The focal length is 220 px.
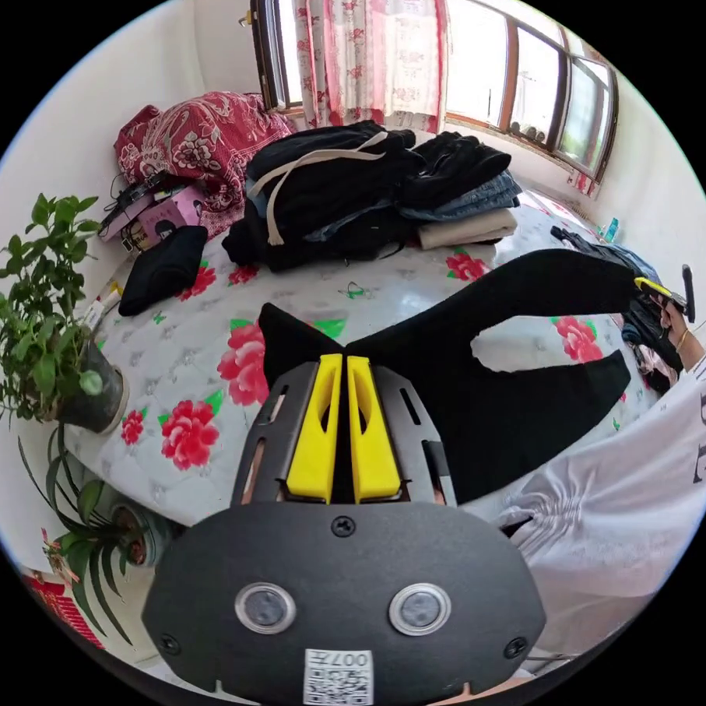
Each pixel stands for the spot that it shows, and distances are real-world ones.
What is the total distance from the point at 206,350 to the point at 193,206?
730 millimetres

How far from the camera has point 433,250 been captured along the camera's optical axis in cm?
67.2

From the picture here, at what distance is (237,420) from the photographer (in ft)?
1.265

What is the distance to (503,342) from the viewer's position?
48.0 cm

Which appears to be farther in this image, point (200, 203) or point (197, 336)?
point (200, 203)

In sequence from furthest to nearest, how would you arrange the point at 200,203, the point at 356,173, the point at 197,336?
the point at 200,203 > the point at 197,336 > the point at 356,173

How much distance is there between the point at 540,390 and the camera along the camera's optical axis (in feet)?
1.291

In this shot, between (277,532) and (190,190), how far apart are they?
1176 mm

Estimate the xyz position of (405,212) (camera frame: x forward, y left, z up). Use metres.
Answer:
(0.567, -0.157, 0.418)

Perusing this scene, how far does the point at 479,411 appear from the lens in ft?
1.268

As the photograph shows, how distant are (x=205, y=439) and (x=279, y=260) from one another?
47.6cm

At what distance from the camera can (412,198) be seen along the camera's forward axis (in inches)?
21.08

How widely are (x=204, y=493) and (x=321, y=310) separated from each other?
18.63 inches

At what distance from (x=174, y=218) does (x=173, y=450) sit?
2.841 ft

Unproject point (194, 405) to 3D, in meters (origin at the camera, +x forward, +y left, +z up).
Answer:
(0.398, 0.346, -0.113)

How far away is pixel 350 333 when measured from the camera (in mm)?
487

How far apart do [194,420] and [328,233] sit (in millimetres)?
555

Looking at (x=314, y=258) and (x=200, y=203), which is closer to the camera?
(x=314, y=258)

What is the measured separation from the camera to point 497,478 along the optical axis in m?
0.311

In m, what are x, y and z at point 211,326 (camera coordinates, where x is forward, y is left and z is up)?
(0.505, 0.373, 0.071)

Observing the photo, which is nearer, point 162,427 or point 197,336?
point 162,427

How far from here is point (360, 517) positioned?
0.049 m

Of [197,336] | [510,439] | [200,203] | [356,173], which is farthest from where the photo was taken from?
[200,203]
